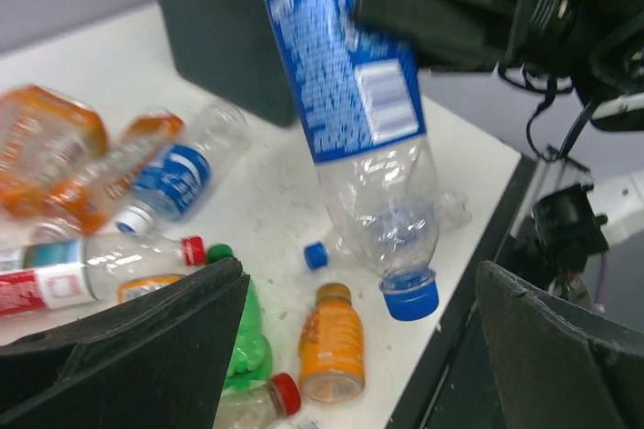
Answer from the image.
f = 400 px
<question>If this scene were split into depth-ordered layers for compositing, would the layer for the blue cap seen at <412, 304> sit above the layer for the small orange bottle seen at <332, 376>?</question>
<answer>yes</answer>
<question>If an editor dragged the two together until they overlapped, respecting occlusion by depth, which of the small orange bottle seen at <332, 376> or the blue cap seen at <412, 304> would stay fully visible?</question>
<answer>the blue cap</answer>
